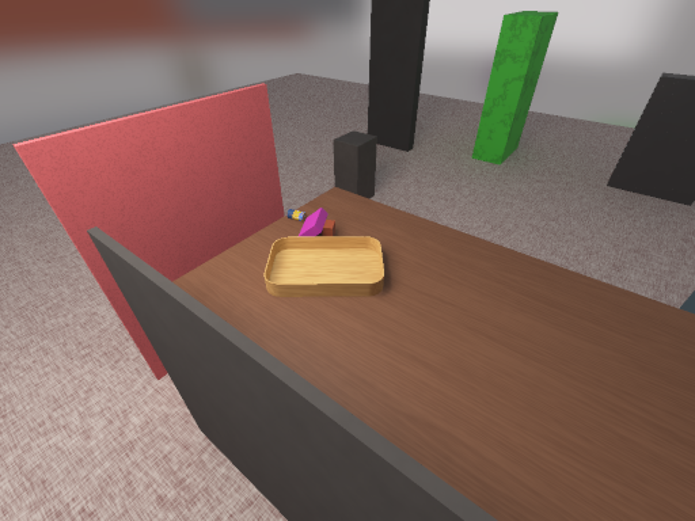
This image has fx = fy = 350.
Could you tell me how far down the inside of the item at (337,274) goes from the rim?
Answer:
4.3 centimeters
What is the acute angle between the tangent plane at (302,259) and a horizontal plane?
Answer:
0 deg
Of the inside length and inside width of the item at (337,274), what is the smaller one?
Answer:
20.2 centimeters
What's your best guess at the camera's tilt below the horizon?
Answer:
39 deg
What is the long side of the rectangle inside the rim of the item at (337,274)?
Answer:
30.9 centimeters
